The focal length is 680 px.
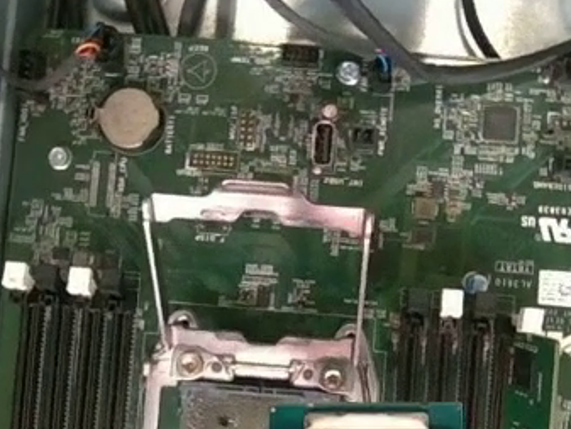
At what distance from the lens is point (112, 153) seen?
0.755 ft

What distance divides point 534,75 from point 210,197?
115 mm

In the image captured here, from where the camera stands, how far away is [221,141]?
227 mm

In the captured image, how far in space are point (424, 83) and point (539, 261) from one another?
70 millimetres

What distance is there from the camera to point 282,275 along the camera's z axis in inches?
8.75

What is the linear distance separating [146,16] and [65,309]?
10.6 centimetres

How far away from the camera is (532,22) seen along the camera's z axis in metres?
0.236

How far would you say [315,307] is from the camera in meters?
0.220

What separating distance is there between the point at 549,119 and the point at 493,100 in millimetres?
20

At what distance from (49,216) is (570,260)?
0.568 feet

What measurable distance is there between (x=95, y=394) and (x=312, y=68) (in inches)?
5.07

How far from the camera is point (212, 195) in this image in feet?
0.729

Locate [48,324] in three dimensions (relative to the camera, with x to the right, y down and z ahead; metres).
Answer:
(-0.078, 0.036, 0.225)

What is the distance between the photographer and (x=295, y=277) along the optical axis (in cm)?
22.2

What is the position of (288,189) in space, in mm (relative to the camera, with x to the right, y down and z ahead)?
(1, -8, 220)

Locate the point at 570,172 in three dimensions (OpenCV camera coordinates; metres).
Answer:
(0.092, -0.014, 0.211)

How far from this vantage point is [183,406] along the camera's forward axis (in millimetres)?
217

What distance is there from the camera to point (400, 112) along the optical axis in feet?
0.733
